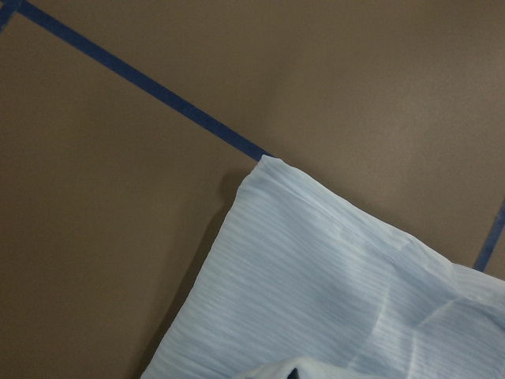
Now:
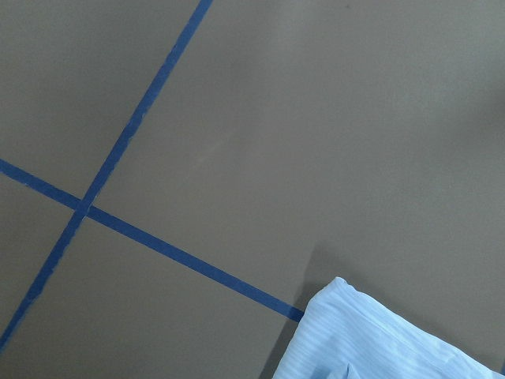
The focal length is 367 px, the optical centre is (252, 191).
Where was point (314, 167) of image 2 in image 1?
out of view
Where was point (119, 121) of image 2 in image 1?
out of view
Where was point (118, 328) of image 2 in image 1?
[43, 138]
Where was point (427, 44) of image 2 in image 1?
out of view
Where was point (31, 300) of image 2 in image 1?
out of view
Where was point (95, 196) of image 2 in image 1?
out of view
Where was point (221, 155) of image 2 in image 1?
out of view
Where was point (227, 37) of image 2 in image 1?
out of view
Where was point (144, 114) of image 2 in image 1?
out of view
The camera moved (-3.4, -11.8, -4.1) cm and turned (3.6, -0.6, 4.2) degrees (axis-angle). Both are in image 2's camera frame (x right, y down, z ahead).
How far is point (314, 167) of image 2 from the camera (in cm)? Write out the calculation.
Match in image 1: out of view, so can't triangulate
Estimated depth ~ 32.8 cm
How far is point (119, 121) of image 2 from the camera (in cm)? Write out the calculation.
Match in image 1: out of view, so can't triangulate
Estimated depth ~ 31.2 cm
